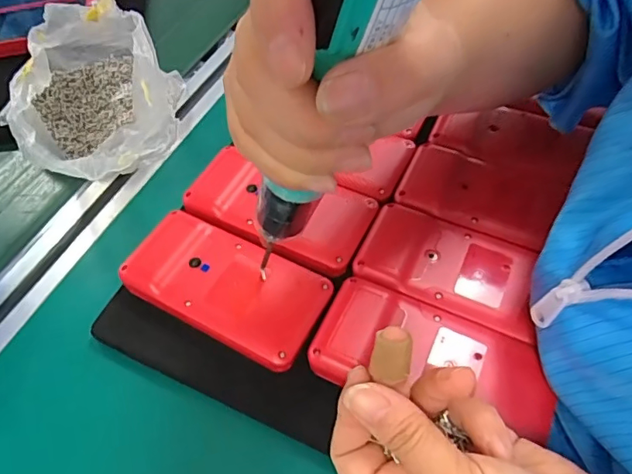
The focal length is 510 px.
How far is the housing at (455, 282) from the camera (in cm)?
30.4
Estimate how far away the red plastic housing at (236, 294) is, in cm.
31.0
